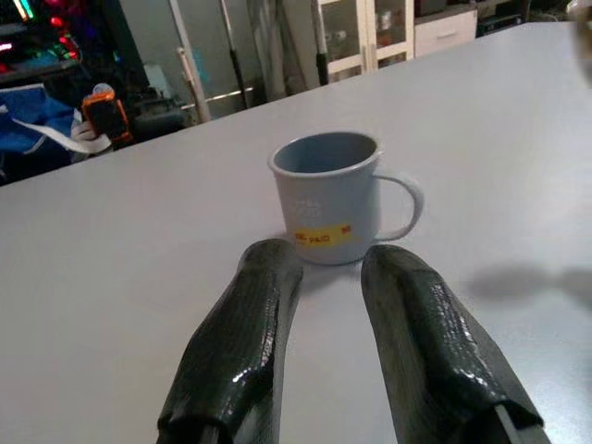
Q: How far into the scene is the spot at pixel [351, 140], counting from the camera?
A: Approximately 0.293 m.
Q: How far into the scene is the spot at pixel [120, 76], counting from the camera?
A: Approximately 0.941 m.
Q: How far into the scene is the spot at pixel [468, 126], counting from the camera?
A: Approximately 0.459 m.
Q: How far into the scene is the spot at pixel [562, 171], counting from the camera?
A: Approximately 0.337 m.
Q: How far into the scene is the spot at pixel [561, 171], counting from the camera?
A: Approximately 0.337 m.
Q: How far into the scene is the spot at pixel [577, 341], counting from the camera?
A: Approximately 0.199 m.
